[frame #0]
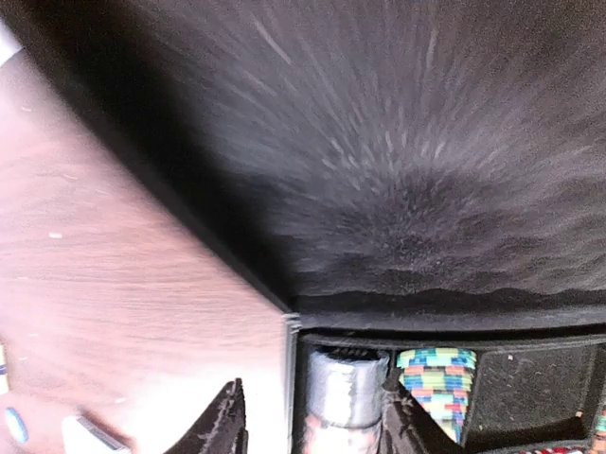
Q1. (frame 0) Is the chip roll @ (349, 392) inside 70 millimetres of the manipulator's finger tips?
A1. yes

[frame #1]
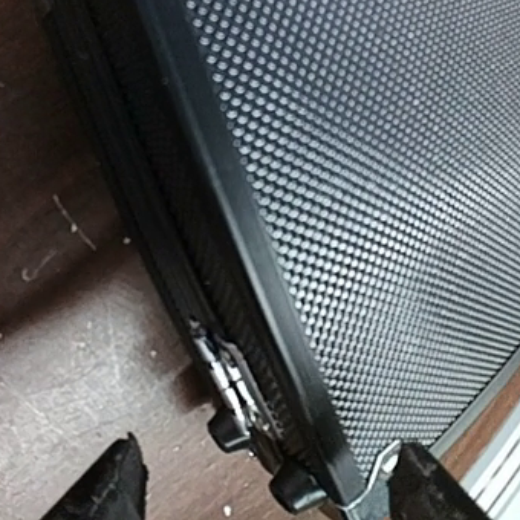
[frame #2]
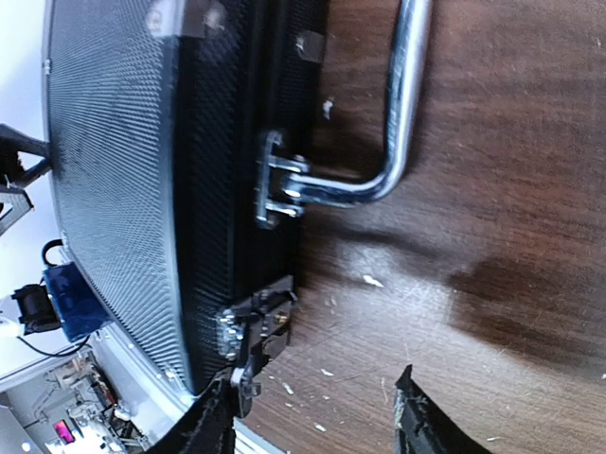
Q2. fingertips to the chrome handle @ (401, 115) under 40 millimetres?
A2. no

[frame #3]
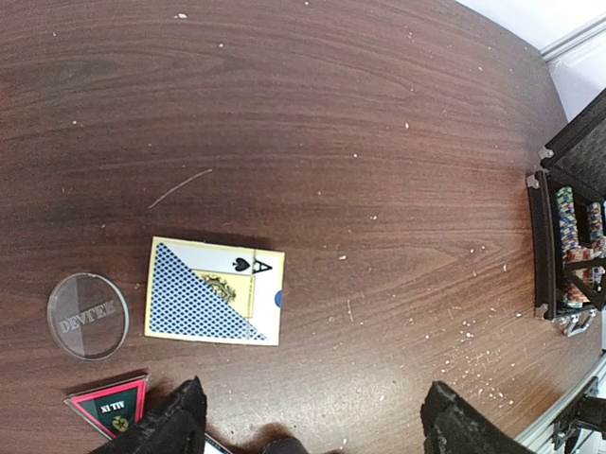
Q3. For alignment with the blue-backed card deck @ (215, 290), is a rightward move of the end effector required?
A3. no

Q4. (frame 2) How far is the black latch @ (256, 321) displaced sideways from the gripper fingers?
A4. 21 millimetres to the left

